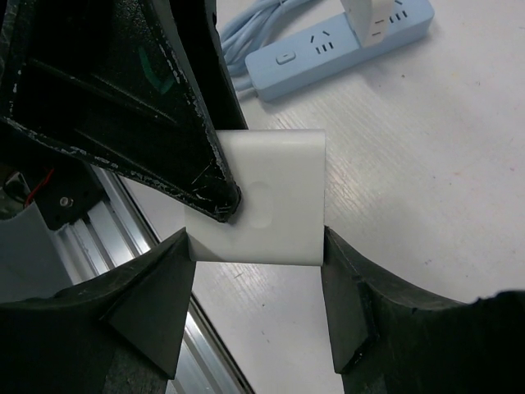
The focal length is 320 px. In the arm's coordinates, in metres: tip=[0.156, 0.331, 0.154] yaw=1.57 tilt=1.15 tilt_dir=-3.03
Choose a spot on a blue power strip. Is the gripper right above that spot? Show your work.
Blue power strip: pixel (326, 48)
Going straight down, the gripper lands at: (257, 235)
Error right in the picture ≈ 0.030 m
Error up in the picture ≈ 0.188 m
Picture right, in the arm's axes = (cos(yaw), sin(yaw)) = (cos(1.57), sin(1.57)) = (0.001, 1.000)
Picture up, in the arm's axes = (-sin(yaw), cos(yaw)) = (-1.000, 0.001)
Move = error right · picture right + error up · picture up = 0.030 · (0.001, 1.000) + 0.188 · (-1.000, 0.001) = (-0.188, 0.030) m
New position = tip + move = (0.156, 0.331) + (-0.188, 0.030) = (-0.032, 0.361) m
Distance to move = √((-0.188)² + 0.030²) = 0.190 m
Lined up (within 0.02 m)? 0.190 ≥ 0.02, so no
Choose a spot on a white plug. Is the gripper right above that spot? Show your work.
White plug: pixel (369, 16)
Going straight down, the gripper lands at: (257, 235)
Error right in the picture ≈ 0.066 m
Error up in the picture ≈ 0.179 m
Picture right, in the arm's axes = (cos(yaw), sin(yaw)) = (cos(1.57), sin(1.57)) = (0.001, 1.000)
Picture up, in the arm's axes = (-sin(yaw), cos(yaw)) = (-1.000, 0.001)
Move = error right · picture right + error up · picture up = 0.066 · (0.001, 1.000) + 0.179 · (-1.000, 0.001) = (-0.179, 0.066) m
New position = tip + move = (0.156, 0.331) + (-0.179, 0.066) = (-0.023, 0.397) m
Distance to move = √((-0.179)² + 0.066²) = 0.191 m
Lined up (within 0.02 m)? 0.191 ≥ 0.02, so no
